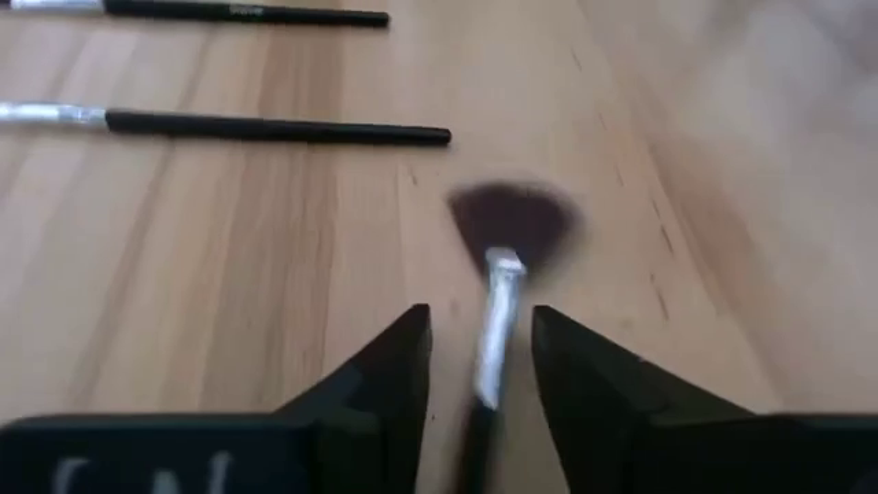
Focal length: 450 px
- Along the tool's up/down axis, how far is the thin makeup brush at (117, 121) from the gripper's pointing line?
- 4.7 cm up
- Distance from the jaw tips to the thin makeup brush at (117, 121) along the approach axis?
- 4.0 cm
- Is the thin makeup brush at (117, 121) leftwards compared to the claw?
- yes
